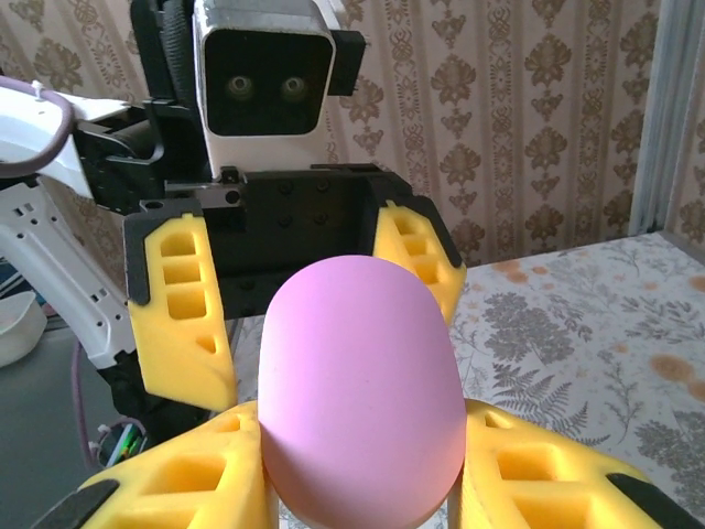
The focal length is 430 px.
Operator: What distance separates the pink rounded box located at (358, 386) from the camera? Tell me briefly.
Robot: The pink rounded box located at (358, 386) has a depth from the camera of 8 centimetres.
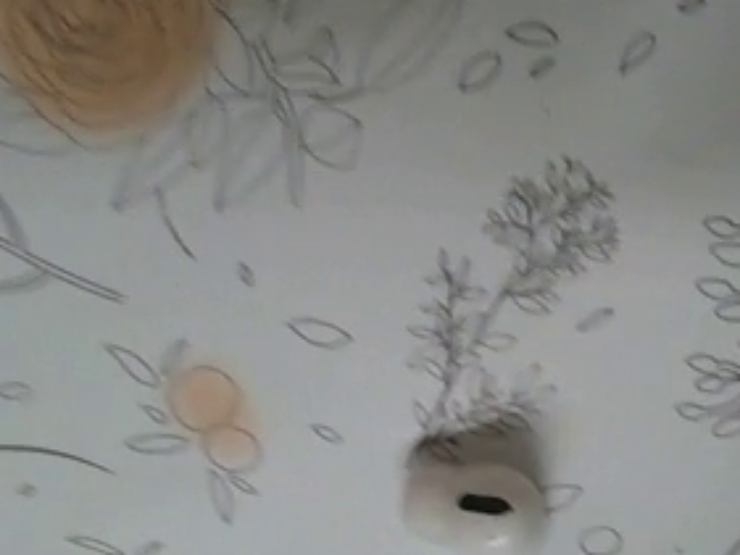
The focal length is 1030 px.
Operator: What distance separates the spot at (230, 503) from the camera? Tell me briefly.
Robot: The spot at (230, 503) has a depth from the camera of 18 centimetres.
